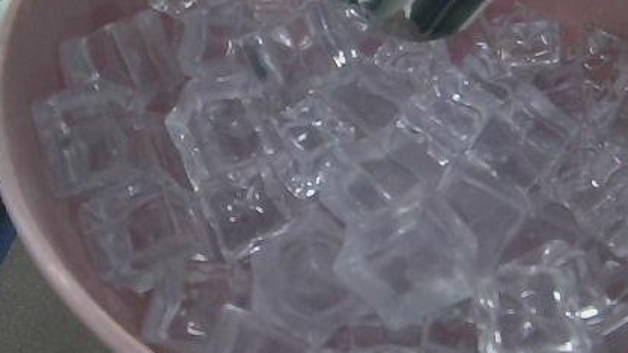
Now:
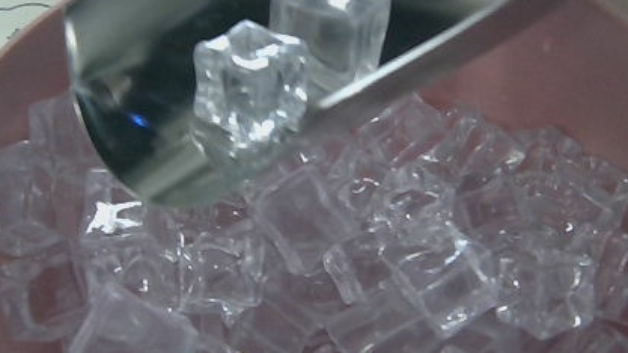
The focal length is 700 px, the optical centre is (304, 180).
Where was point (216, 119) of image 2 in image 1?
moved
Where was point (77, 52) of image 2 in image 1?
moved
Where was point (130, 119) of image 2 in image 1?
moved
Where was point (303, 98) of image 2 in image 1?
moved
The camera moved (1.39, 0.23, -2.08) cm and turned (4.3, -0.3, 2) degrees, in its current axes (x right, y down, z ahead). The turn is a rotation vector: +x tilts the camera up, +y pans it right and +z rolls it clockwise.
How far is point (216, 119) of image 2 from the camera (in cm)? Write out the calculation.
Same point in image 1: it moved, so can't triangulate
Depth ~ 16.4 cm
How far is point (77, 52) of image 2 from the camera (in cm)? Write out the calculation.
Same point in image 1: it moved, so can't triangulate
Depth ~ 17.3 cm
